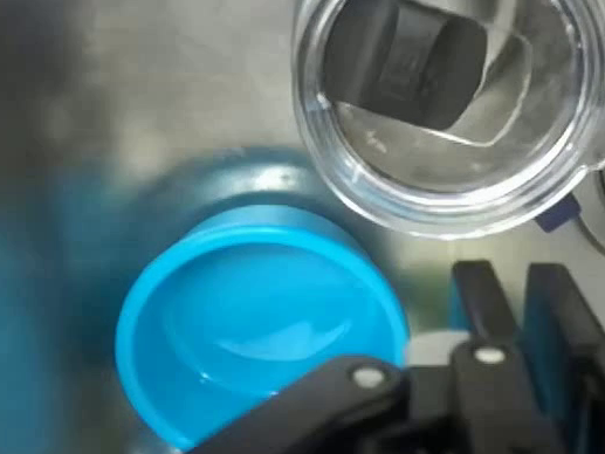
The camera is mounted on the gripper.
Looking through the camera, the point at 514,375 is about 4.8 in away.
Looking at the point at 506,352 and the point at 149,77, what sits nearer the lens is the point at 506,352.
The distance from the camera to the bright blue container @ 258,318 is 15.4 in.
